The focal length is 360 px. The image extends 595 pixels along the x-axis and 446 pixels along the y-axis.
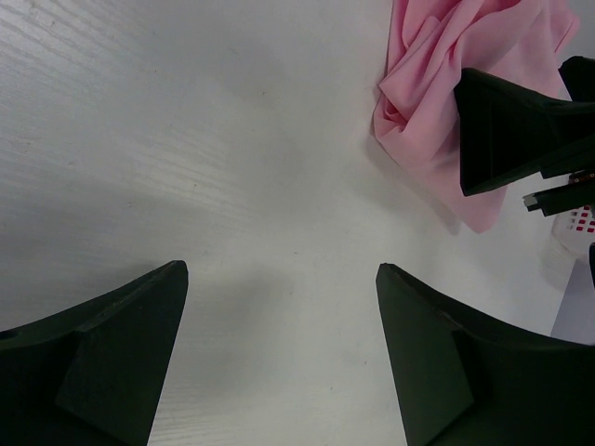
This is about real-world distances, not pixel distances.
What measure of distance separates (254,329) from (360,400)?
15.0cm

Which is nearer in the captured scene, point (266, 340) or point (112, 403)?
point (112, 403)

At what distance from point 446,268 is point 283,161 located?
23.1 cm

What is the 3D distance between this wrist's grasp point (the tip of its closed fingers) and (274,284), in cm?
7.1

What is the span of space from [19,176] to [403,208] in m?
0.243

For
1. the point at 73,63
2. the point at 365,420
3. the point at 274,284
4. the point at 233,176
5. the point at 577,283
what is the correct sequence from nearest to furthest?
the point at 73,63 < the point at 233,176 < the point at 274,284 < the point at 365,420 < the point at 577,283

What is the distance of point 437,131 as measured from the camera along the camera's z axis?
0.745ft

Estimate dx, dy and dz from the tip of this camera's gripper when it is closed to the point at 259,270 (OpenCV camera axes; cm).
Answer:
(-1.4, 0.7, 5.9)

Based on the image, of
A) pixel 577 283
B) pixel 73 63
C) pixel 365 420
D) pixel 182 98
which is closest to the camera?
pixel 73 63

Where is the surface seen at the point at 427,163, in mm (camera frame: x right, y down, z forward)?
(90, -44, 243)

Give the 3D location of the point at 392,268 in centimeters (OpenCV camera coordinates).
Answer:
(3.6, 1.4, 13.2)

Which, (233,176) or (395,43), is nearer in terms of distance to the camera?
(233,176)

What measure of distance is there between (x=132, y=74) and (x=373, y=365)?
276 millimetres

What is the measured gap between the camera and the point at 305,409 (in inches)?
10.35

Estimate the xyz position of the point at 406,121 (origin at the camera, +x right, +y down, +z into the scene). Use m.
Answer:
(0.075, -0.071, 0.239)

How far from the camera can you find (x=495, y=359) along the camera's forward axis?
0.060m

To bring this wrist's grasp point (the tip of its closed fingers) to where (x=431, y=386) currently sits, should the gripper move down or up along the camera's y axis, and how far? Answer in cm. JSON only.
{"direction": "down", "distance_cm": 2.2}

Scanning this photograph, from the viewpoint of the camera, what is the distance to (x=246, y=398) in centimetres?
22.4

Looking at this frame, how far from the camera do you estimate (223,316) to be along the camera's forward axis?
0.199m

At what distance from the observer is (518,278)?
0.495 m

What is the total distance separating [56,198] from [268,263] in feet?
0.362

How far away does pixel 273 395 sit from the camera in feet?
0.783

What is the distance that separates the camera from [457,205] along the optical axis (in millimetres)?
290

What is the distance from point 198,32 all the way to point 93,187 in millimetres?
80

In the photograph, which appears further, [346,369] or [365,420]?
[365,420]

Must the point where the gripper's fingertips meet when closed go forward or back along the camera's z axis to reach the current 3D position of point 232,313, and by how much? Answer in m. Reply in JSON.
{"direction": "forward", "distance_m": 0.054}

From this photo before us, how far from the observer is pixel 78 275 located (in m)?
0.148
